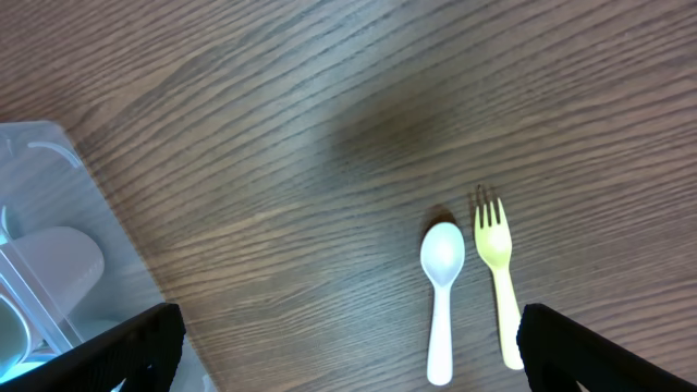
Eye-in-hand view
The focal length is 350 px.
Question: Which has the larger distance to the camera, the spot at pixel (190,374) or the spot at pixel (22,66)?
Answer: spot at pixel (190,374)

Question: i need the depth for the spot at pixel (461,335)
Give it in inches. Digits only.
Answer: 11.7

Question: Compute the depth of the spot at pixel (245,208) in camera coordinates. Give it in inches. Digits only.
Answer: 10.7

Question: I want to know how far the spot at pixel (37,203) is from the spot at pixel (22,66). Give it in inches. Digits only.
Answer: 4.2

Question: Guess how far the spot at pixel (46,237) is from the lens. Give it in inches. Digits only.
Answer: 10.7

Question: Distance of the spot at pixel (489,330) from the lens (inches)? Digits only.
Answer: 11.6

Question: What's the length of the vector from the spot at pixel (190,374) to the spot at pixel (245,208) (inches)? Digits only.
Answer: 7.3

